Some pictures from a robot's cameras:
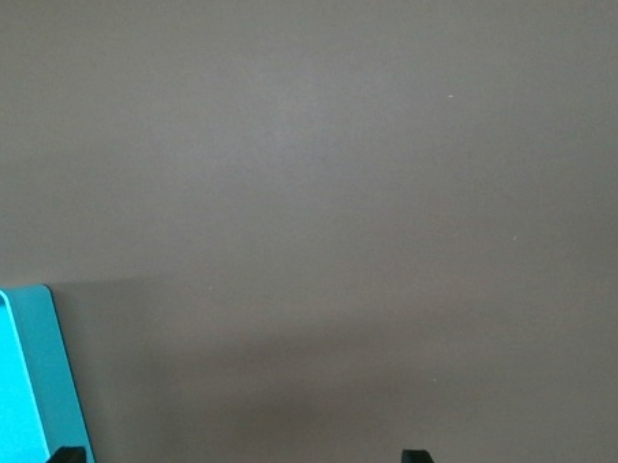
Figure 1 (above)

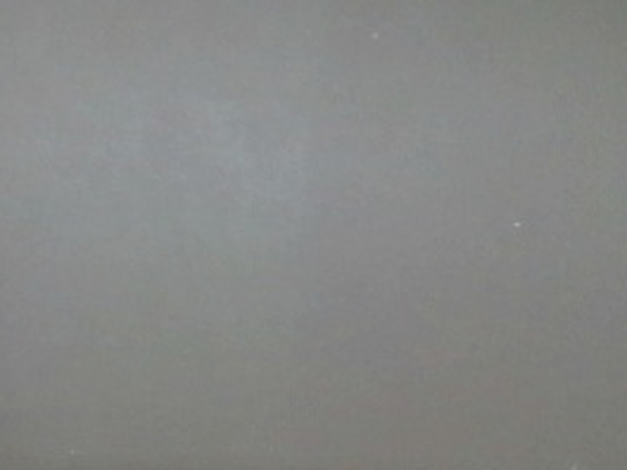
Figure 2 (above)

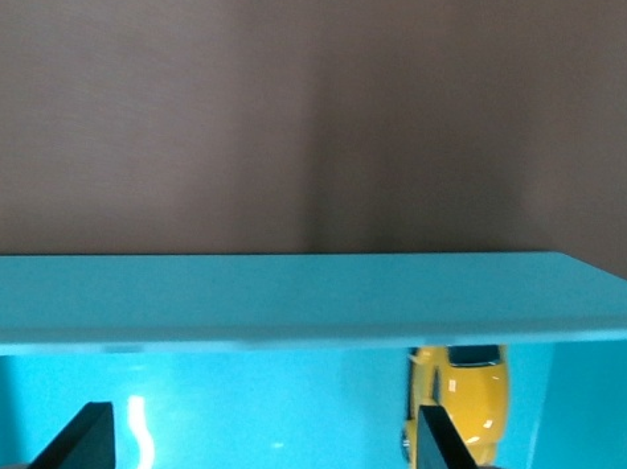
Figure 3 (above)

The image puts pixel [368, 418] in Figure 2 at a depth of 61.3 cm.
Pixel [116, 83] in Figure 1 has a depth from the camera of 56.4 cm.
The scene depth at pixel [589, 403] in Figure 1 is 59.4 cm.
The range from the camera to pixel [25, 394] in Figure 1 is 57.5 cm.
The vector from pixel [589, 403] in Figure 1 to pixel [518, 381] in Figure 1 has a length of 8.4 cm.
